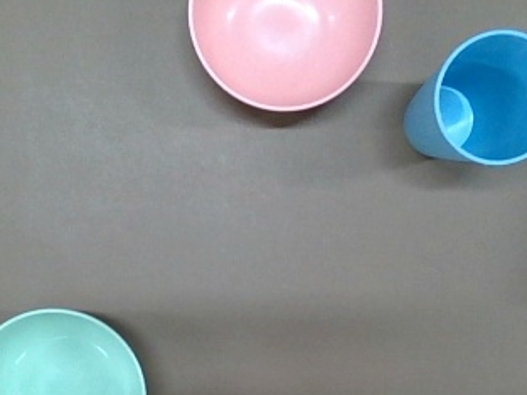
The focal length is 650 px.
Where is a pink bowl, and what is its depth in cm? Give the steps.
Location: (283, 9)
Opposite edges: (187, 10), (383, 10)
Size in the image = 383 - 187 = 196 px
Actual size ≈ 13.6 cm
Distance = focal length * actual size / size in the image = 650 * 13.6 / 196 = 45.1 cm
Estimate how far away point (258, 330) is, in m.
0.534
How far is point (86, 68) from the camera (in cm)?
50.9
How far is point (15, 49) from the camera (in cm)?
50.8
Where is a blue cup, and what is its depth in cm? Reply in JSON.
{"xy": [490, 100], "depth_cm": 47.9}
